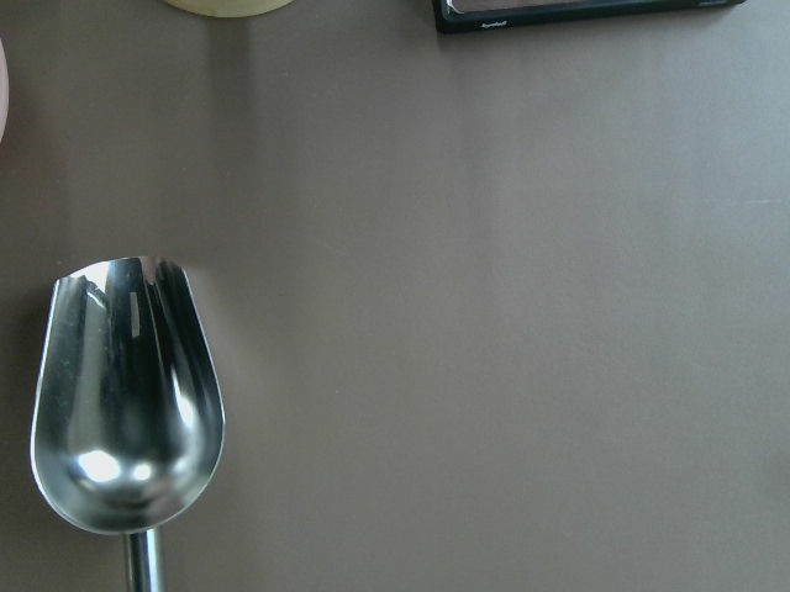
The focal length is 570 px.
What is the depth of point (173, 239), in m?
0.34
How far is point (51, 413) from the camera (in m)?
0.30
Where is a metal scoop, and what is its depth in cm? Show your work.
Location: (130, 418)
Edges: (115, 533), (148, 257)
Size in pixels = √((148 - 115)² + (533 - 257)²) = 278 px
Actual size ≈ 14.7 cm
Distance from the camera = focal length × actual size / size in pixels = 570 × 14.7 / 278 = 30.1 cm
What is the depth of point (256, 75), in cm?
34.3
